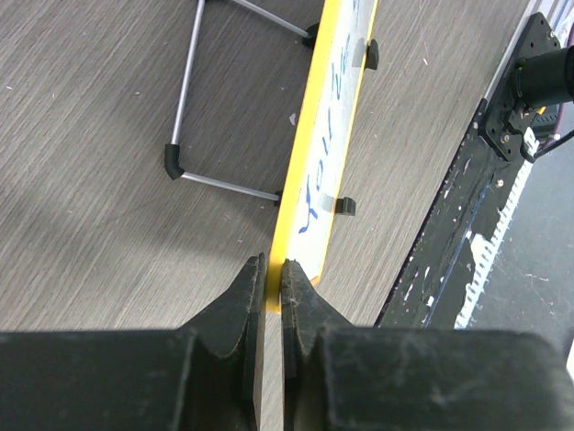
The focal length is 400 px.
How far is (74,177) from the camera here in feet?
0.87

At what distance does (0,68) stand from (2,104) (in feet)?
0.07

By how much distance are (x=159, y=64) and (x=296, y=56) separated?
122mm

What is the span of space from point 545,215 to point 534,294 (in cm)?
11.1

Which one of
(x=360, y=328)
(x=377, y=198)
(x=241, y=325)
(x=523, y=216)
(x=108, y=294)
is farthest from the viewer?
(x=523, y=216)

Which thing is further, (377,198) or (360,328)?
(377,198)

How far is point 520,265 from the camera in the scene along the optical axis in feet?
1.74

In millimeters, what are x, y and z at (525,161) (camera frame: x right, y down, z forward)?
(315, -72, 528)

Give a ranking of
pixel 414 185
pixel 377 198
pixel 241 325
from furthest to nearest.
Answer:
pixel 414 185, pixel 377 198, pixel 241 325

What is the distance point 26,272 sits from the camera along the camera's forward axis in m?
0.25

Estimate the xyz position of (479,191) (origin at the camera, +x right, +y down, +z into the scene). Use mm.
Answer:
(234, -29, 485)

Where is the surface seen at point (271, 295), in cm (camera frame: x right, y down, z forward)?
(-0.4, 2.1, 10.3)

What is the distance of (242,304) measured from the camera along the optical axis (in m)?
0.10

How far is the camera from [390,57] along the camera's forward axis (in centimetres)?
40.7

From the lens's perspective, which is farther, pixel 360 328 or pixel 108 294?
pixel 108 294

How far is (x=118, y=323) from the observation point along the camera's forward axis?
0.28m

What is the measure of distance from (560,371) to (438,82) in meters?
0.46

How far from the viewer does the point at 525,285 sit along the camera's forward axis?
53.7 cm

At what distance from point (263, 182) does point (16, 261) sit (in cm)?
18.8

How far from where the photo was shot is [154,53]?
290 millimetres

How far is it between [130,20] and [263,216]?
0.18 meters

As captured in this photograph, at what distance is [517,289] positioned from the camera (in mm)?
528

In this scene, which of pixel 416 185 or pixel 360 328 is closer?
pixel 360 328
